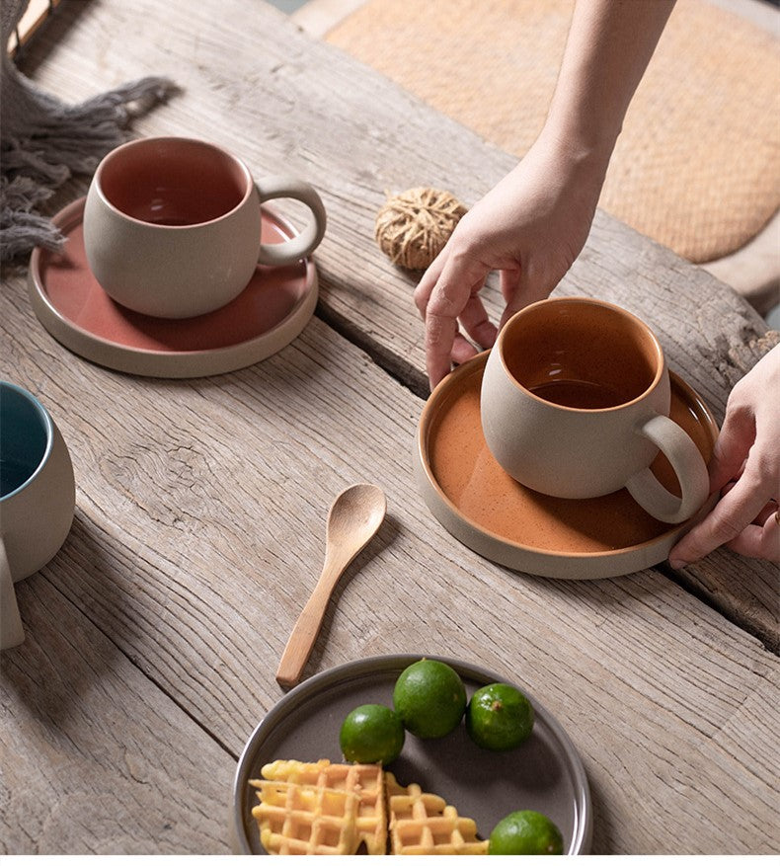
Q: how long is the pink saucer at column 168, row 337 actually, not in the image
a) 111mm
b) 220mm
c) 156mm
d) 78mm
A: c
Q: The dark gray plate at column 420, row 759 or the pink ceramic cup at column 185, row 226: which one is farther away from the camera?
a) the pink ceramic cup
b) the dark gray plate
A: a
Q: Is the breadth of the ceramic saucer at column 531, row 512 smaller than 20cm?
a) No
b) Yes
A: b
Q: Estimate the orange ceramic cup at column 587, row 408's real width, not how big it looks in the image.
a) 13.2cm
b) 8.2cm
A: a
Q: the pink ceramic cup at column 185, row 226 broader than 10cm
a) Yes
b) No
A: a
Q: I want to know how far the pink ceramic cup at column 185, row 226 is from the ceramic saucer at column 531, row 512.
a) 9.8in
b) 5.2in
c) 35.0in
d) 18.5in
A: a
